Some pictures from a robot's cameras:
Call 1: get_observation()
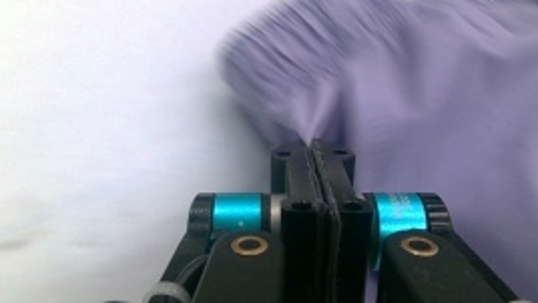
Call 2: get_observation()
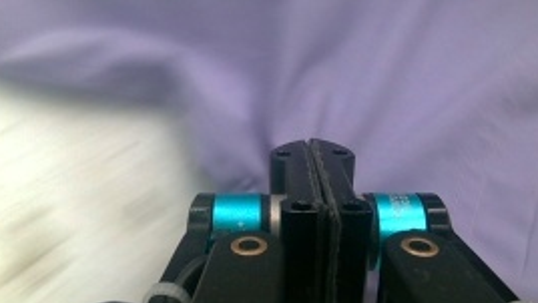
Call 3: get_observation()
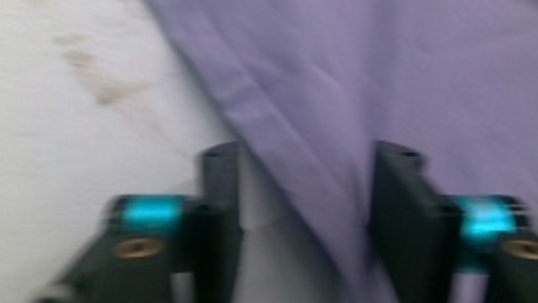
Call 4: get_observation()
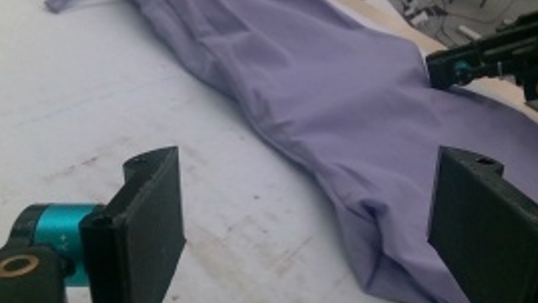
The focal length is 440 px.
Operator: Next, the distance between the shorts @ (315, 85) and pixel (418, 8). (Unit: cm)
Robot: 272.1 cm
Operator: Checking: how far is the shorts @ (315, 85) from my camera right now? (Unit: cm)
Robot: 29.5 cm
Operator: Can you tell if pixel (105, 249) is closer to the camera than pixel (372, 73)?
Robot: Yes
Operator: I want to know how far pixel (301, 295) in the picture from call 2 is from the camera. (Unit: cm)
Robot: 8.3 cm
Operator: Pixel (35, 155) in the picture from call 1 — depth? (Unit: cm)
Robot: 13.7 cm
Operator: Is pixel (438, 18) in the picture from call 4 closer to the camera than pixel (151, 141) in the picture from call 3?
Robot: No
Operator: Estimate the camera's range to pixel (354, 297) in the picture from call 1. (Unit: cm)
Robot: 8.4 cm
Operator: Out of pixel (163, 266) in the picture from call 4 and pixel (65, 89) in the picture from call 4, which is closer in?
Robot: Pixel (163, 266) in the picture from call 4
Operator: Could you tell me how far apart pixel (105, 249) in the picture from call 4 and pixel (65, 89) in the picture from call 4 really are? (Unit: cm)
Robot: 19.2 cm
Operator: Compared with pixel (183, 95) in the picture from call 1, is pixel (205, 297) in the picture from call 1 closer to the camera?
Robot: Yes
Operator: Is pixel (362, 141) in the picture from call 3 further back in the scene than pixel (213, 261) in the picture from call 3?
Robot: Yes
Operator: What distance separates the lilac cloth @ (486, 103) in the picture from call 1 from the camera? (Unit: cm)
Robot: 18.1 cm
